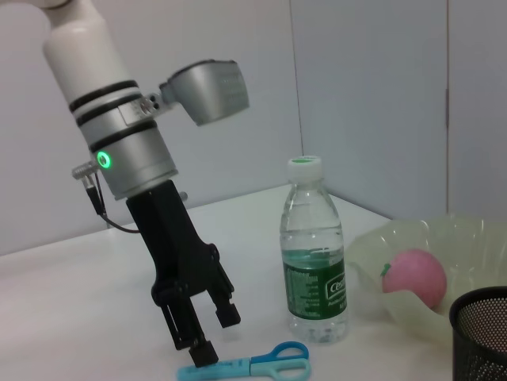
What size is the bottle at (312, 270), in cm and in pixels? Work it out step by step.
True size: about 18.1 cm
Edges: (306, 156), (317, 342)
Apparent size = sqrt((317 - 306)^2 + (342 - 156)^2) = 186 px
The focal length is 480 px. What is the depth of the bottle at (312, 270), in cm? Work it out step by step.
Distance from the camera = focal length * true size / apparent size = 480 * 18.1 / 186 = 46.7 cm
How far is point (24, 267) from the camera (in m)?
0.731
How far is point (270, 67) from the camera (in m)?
0.915
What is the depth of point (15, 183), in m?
0.780
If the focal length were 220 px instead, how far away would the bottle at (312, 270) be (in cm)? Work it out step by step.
Distance from the camera = focal length * true size / apparent size = 220 * 18.1 / 186 = 21.4 cm
